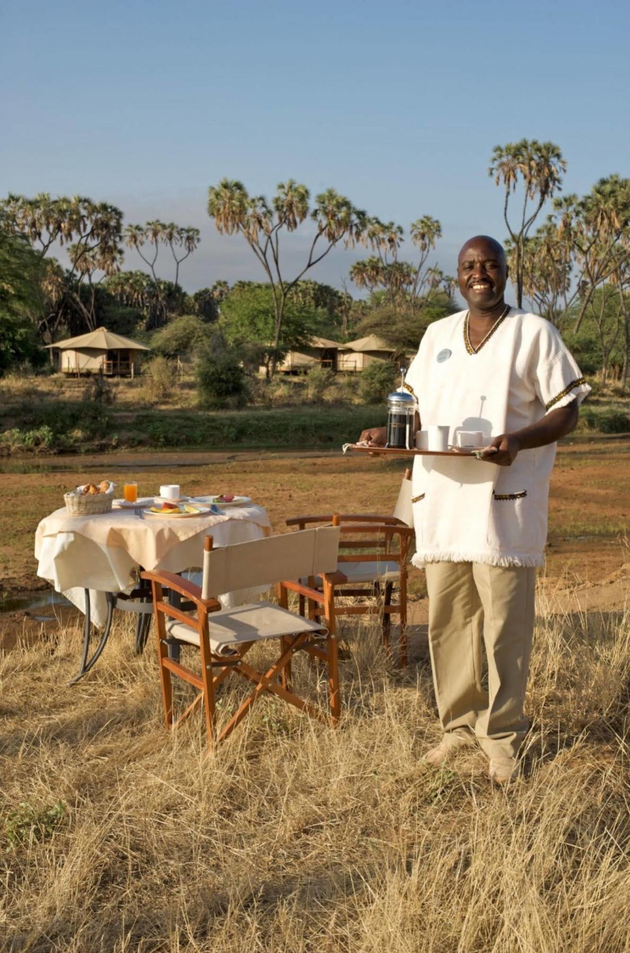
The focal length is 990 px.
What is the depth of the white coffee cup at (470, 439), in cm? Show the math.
Edges: (453, 438), (483, 441)
Physical span: about 9.9 cm
Span in pixels = sqrt((483 - 453)^2 + (441 - 438)^2) = 30 px
Depth = focal length * physical span / span in pixels = 990 * 9.9 / 30 = 326.7 cm
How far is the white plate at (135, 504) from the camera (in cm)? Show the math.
Edges: (112, 505), (153, 502)
Physical span: about 22.7 cm
Span in pixels = sqrt((153 - 112)^2 + (505 - 502)^2) = 41 px
Depth = focal length * physical span / span in pixels = 990 * 22.7 / 41 = 548.1 cm
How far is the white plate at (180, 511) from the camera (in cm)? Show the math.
Edges: (143, 510), (209, 510)
Physical span: about 33.9 cm
Span in pixels = 209 - 143 = 66 px
Depth = focal length * physical span / span in pixels = 990 * 33.9 / 66 = 508.5 cm
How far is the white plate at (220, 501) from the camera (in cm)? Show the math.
Edges: (189, 501), (251, 500)
Physical span: about 34.4 cm
Span in pixels = sqrt((251 - 189)^2 + (501 - 500)^2) = 62 px
Depth = focal length * physical span / span in pixels = 990 * 34.4 / 62 = 549.3 cm
